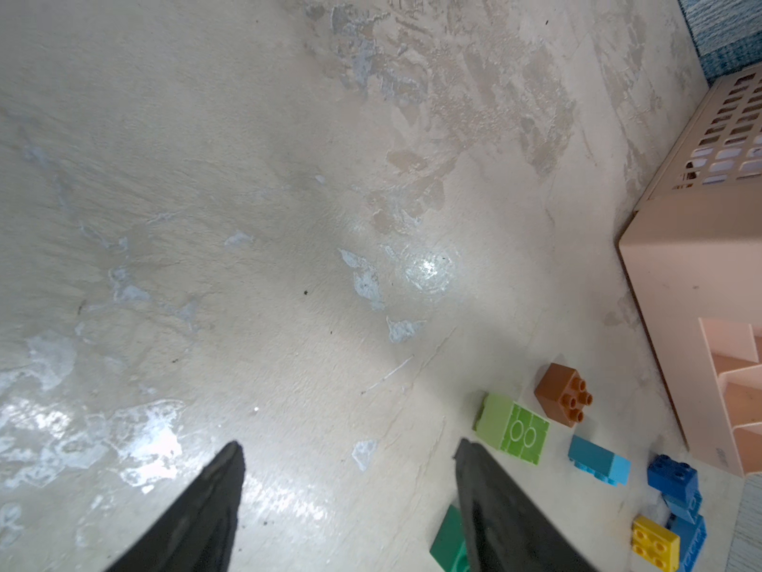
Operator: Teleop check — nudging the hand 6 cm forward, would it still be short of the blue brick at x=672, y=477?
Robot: yes
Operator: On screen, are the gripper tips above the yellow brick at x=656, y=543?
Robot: yes
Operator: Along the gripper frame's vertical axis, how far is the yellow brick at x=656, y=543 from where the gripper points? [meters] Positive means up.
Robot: -0.280
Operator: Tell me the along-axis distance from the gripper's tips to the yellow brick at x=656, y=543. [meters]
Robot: 0.111
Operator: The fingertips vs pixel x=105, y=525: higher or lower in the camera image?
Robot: higher
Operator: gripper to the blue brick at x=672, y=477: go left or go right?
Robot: right
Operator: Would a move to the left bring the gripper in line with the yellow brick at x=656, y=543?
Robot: no
